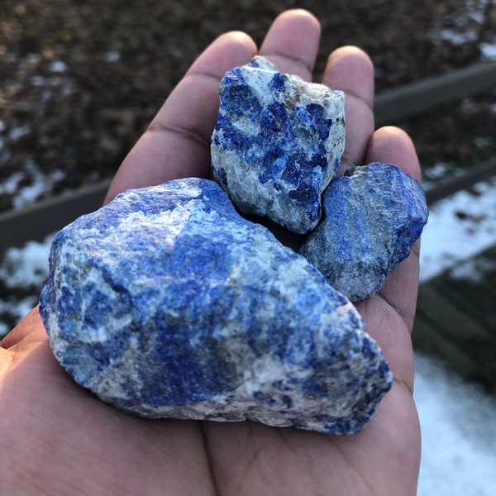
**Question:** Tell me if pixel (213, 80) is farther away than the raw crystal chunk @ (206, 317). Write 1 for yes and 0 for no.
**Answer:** 1

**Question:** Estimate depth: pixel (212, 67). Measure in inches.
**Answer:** The camera is 11.1 in from pixel (212, 67).

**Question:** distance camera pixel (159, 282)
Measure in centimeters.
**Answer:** Somewhere near 20.1 cm.

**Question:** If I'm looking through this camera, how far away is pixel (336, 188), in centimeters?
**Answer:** Pixel (336, 188) sits about 24.4 cm away.

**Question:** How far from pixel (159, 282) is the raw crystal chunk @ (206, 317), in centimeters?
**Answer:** My estimate is 1.4 cm.

